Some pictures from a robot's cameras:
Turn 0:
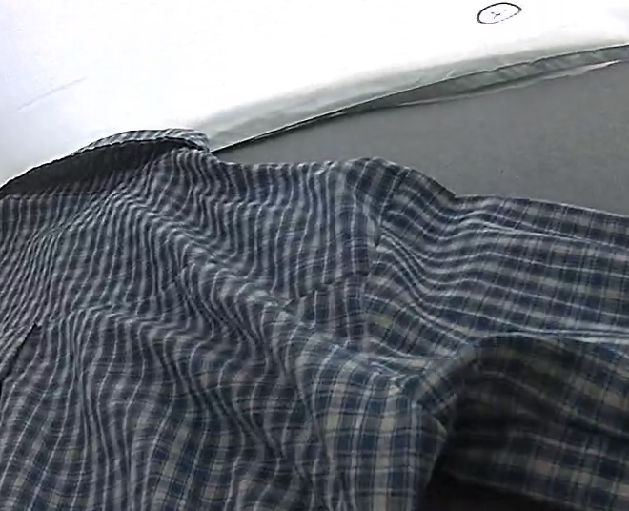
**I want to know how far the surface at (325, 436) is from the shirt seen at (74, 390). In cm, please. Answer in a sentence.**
The straight-line distance between the surface at (325, 436) and the shirt seen at (74, 390) is 13.5 centimeters.

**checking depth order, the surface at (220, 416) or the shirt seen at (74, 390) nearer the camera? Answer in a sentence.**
Looking at the surface at (220, 416) and the shirt seen at (74, 390), the camera sits closer to the surface at (220, 416).

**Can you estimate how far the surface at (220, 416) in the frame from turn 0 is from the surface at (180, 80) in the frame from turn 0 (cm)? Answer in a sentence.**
A straight line from the surface at (180, 80) in the frame from turn 0 to the surface at (220, 416) in the frame from turn 0 would be 29.2 centimeters long.

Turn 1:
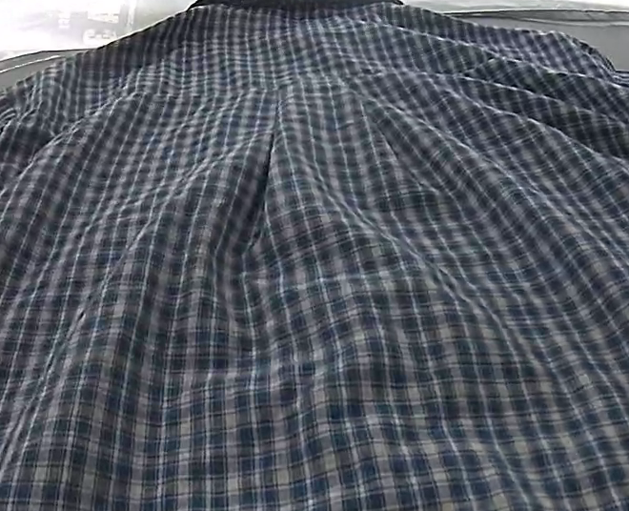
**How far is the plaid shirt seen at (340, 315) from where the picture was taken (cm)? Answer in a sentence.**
In this image, the depth of the plaid shirt seen at (340, 315) is roughly 27.0 centimeters.

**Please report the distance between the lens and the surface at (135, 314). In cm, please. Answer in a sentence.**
The distance between the lens and the surface at (135, 314) is 27.6 centimeters.

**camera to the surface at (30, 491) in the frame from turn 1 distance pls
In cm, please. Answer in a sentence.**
Looking through the camera, the surface at (30, 491) in the frame from turn 1 is about 20.7 centimeters away.

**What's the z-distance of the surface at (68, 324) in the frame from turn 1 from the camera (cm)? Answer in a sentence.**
The surface at (68, 324) in the frame from turn 1 is at a depth of 29.9 centimeters.

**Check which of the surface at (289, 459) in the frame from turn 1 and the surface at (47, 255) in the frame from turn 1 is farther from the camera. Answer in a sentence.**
From the camera's viewpoint, the farther of the surface at (289, 459) in the frame from turn 1 and the surface at (47, 255) in the frame from turn 1 is the surface at (47, 255) in the frame from turn 1.

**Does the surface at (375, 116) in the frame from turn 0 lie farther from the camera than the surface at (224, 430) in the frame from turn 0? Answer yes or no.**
yes

